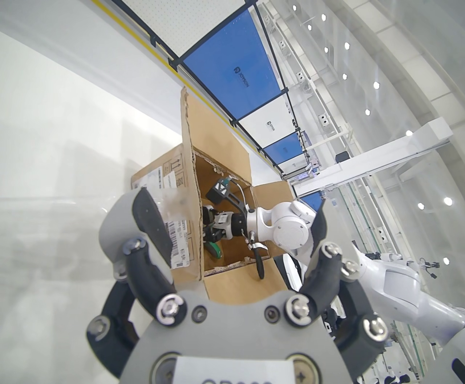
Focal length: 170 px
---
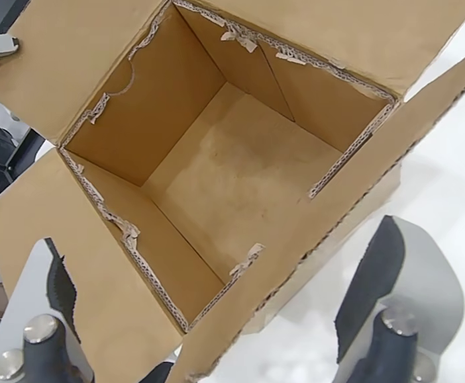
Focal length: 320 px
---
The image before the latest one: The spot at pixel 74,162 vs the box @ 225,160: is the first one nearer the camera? yes
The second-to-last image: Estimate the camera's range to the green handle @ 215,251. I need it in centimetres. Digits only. 45.4
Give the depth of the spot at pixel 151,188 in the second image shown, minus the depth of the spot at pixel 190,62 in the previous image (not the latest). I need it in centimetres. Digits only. -160.5
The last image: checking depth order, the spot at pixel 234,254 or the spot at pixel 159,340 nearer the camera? spot at pixel 159,340
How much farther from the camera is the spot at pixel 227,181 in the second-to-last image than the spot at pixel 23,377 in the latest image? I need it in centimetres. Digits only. 31.8
